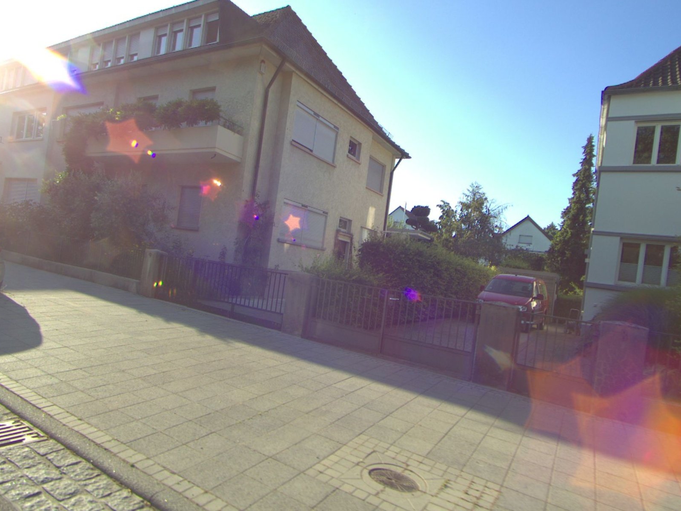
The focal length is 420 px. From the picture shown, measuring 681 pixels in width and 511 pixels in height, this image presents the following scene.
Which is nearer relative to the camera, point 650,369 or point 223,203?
point 650,369

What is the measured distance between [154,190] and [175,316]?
27.1 feet

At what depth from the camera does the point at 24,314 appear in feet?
21.5

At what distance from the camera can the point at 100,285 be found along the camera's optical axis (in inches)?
425

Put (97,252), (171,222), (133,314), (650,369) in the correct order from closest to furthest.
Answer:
(650,369) → (133,314) → (97,252) → (171,222)

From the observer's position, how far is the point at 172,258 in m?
10.5

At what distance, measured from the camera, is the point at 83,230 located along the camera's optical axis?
1264 centimetres

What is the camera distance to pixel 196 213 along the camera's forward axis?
13675 millimetres

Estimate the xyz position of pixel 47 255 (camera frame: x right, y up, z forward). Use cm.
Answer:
(-930, 0, 1315)

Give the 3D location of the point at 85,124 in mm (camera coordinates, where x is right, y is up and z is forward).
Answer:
(-8760, 4307, 14399)

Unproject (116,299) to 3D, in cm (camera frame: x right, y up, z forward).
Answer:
(-484, -91, 896)

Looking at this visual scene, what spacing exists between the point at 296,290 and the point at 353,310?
1.43 metres

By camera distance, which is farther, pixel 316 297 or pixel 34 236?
pixel 34 236

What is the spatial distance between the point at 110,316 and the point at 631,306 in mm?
8813

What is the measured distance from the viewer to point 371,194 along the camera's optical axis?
19.6 meters

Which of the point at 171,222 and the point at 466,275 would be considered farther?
the point at 466,275

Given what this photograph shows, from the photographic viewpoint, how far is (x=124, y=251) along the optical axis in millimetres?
11271

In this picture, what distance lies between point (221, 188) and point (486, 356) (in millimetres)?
9743

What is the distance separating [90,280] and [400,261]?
321 inches

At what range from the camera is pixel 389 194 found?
69.4 ft

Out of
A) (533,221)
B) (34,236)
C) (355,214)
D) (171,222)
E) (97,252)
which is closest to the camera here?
(97,252)

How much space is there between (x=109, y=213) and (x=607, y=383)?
11.7 m

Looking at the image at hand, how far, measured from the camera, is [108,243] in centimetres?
1168
